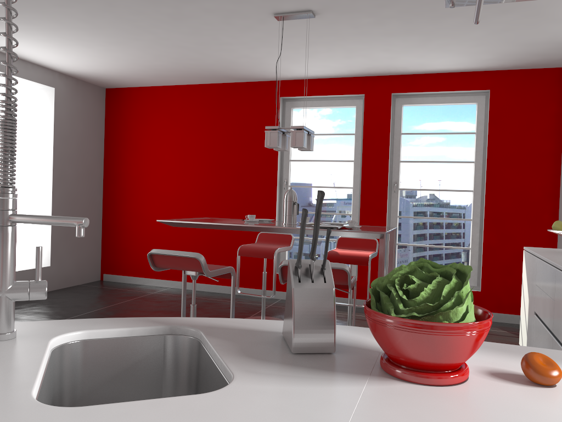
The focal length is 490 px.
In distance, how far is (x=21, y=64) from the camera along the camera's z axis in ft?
17.3

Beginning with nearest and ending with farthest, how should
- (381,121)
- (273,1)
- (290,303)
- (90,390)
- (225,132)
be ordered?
(290,303) → (90,390) → (273,1) → (381,121) → (225,132)

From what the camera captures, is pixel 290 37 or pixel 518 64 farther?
pixel 518 64

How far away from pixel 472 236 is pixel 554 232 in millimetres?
1787

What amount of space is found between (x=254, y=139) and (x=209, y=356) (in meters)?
5.03

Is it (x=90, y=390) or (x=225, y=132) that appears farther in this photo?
(x=225, y=132)

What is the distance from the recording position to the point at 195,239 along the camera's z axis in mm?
6165

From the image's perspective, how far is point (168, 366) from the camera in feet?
3.77

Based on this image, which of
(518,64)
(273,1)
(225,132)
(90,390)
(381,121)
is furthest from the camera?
(225,132)

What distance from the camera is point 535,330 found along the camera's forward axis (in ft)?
10.8

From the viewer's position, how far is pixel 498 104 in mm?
5032

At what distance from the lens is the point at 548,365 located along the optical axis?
0.85 meters

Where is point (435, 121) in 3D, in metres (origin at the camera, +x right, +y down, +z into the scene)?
(1.70, -0.98, 5.35)

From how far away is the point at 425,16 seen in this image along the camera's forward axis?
365cm

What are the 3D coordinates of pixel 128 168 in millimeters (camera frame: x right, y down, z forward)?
(-2034, -559, 6477)

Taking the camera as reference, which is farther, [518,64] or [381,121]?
[381,121]

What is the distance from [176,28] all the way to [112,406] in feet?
12.9

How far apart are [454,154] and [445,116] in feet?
1.40

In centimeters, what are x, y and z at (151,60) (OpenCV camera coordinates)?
(-137, -159, 514)

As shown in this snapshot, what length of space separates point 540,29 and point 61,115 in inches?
201

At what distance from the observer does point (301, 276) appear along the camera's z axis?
3.32 ft

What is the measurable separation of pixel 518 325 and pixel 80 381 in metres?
4.85

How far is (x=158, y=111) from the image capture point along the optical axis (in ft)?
20.7
